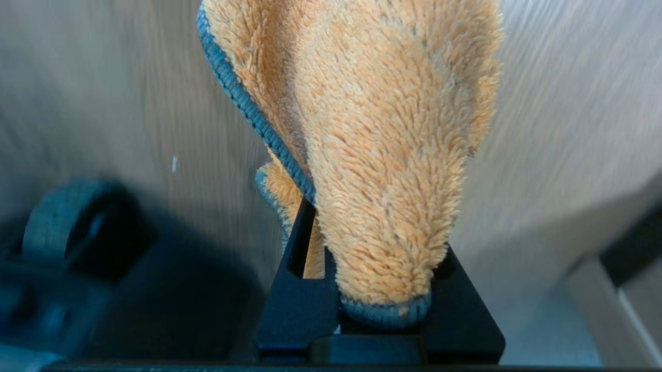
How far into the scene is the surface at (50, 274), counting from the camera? 34.9 cm.
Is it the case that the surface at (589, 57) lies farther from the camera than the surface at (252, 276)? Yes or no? No.
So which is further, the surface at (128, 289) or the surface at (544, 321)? The surface at (544, 321).
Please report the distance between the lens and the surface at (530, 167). 38.3 cm.
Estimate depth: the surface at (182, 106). 38.1 cm.
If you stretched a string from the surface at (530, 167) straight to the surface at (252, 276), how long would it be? 45.6 cm.
